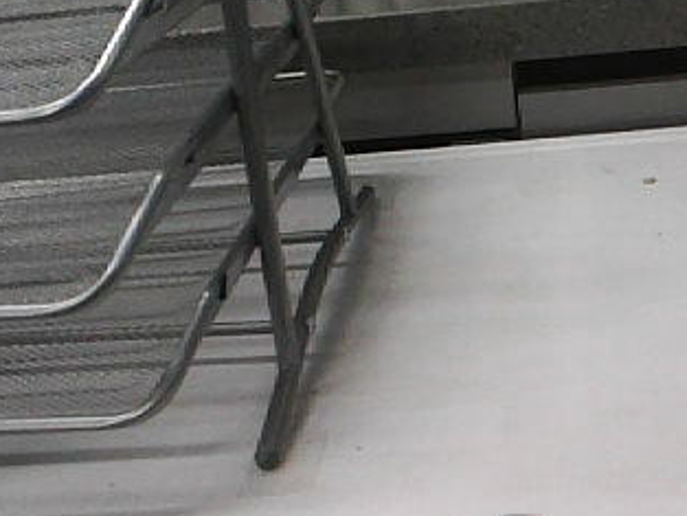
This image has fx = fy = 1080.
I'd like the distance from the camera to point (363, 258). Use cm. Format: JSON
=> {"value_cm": 60.7}
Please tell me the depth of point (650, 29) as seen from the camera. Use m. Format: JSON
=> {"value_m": 0.685}
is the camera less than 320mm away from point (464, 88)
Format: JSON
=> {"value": false}
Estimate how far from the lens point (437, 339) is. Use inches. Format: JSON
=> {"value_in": 20.3}
